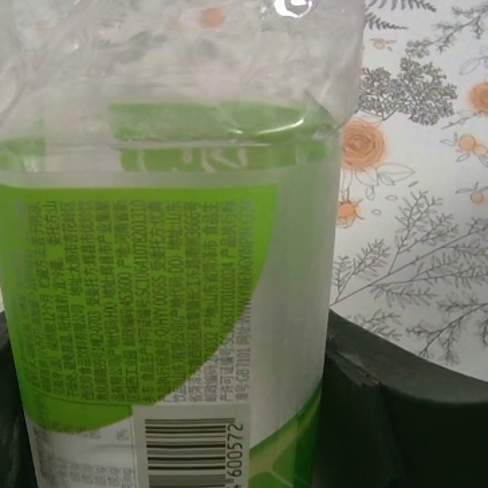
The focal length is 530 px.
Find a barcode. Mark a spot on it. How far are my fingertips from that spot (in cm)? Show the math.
Where the fingertips would meet: at (173, 283), depth ≈ 14.9 cm
Barcode: at (196, 456), depth ≈ 7.6 cm
Forward = object depth - fingertip depth = 7.6 - 14.9 = -7.3 cm
Right of the fingertips ≈ 0.3 cm
Down from the fingertips ≈ 1.6 cm
Straight-line distance = √(forward² + right² + down²) = √((-7.3)² + 0.3² + 1.6²) = 7.5 cm
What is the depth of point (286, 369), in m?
0.074
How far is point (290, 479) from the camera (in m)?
0.081
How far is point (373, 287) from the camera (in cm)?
34.7
